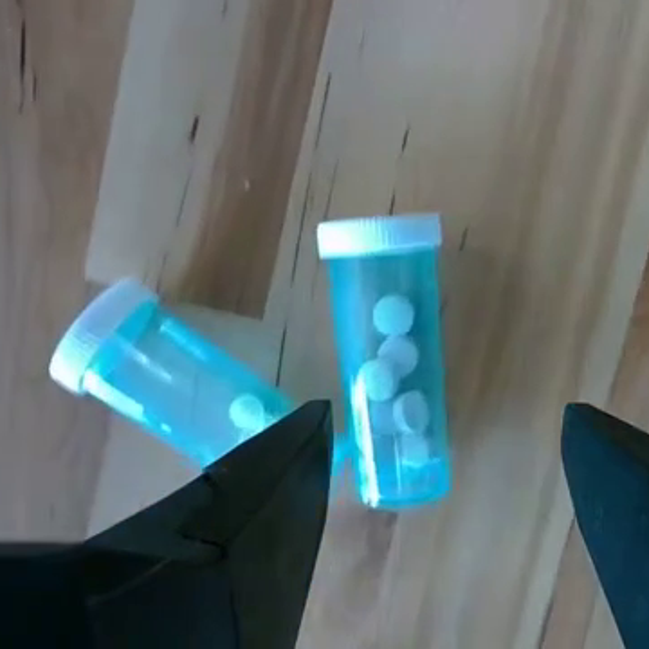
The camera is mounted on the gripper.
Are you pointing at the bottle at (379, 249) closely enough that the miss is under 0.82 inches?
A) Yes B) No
B
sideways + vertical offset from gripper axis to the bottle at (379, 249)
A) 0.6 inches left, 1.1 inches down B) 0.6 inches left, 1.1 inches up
B
